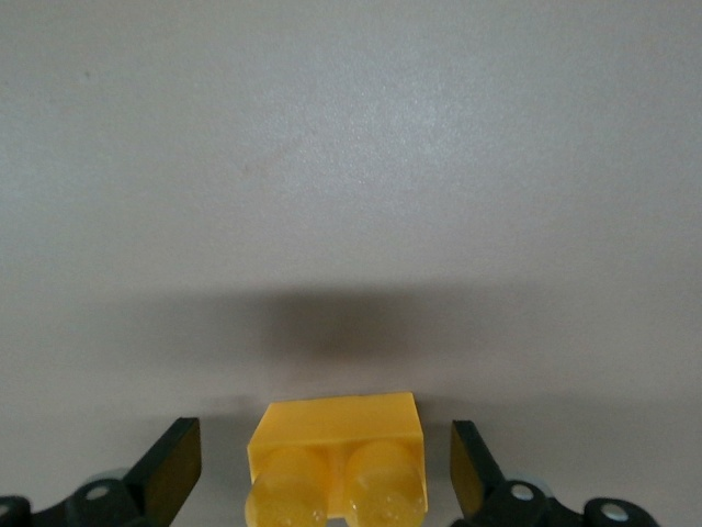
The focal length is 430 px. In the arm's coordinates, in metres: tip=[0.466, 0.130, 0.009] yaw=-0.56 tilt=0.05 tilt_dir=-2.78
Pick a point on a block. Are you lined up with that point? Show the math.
Block: pixel (335, 460)
Spot straight below the gripper: (327, 429)
Gap right in the image ≈ 0.004 m
Gap up in the image ≈ -0.001 m
Image right, in the arm's axes = (cos(yaw), sin(yaw)) = (cos(-0.56), sin(-0.56)) = (0.847, -0.531)
Image up, in the arm's axes = (-sin(yaw), cos(yaw)) = (0.531, 0.847)
Move = gap right * image right + gap up * image up = 0.004 * (0.847, -0.531) + (-0.001) * (0.531, 0.847) = (0.003, -0.003) m
New position = tip + move = (0.466, 0.130) + (0.003, -0.003) = (0.469, 0.127) m
Length of the move = sqrt(0.003^2 + (-0.003)^2) = 0.004 m
Lined up (within 0.02 m)? 0.004 < 0.02, so yes
